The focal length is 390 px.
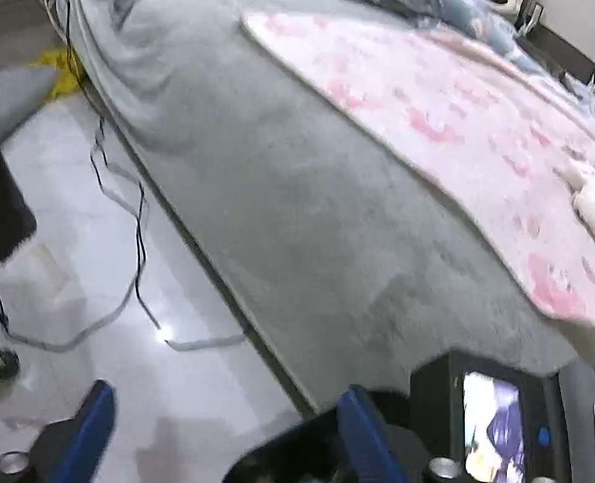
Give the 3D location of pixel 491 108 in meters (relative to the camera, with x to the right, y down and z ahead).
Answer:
(0.307, -0.210, 0.519)

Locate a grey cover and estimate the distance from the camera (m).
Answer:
(323, 200), 0.387 m

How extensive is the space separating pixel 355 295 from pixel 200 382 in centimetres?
34.1

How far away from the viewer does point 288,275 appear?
0.451 metres

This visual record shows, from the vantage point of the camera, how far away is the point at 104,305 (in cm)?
61.6

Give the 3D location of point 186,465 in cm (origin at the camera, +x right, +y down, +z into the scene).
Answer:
(-15.5, 33.0, 48.0)

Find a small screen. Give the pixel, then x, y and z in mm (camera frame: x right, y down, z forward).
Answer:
(495,428), at (96, 81, 147)

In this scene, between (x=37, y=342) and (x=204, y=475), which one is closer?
(x=204, y=475)

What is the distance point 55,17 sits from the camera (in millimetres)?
950

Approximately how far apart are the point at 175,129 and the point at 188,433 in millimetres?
489

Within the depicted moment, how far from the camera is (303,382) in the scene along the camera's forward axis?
1.625ft

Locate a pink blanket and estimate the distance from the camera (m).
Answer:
(479,125), 0.439 m

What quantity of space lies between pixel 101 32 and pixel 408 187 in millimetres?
840

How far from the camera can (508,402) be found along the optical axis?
15.9cm

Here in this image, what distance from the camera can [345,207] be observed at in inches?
14.59

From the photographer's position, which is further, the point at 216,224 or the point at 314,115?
the point at 216,224

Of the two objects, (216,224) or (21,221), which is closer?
(21,221)

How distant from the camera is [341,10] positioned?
73.6 centimetres

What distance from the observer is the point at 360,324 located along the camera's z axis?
371 millimetres

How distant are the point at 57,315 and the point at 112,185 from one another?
0.361m
